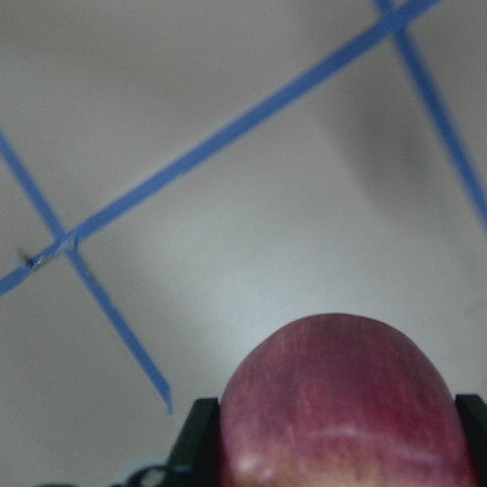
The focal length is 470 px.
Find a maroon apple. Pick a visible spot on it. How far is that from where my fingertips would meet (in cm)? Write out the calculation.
Where the fingertips would meet: at (335, 414), depth ~ 16.0 cm
Maroon apple: at (335, 403), depth ~ 12.7 cm
Forward = object depth - fingertip depth = 12.7 - 16.0 = -3.3 cm
Right of the fingertips ~ -0.3 cm
Down from the fingertips ~ -1.5 cm
Total distance = sqrt(forward**2 + right**2 + down**2) = sqrt((-3.3)**2 + (-0.3)**2 + (-1.5)**2) = 3.6 cm
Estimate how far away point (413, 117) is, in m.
0.268
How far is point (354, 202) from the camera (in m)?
0.284
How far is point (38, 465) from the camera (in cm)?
35.6
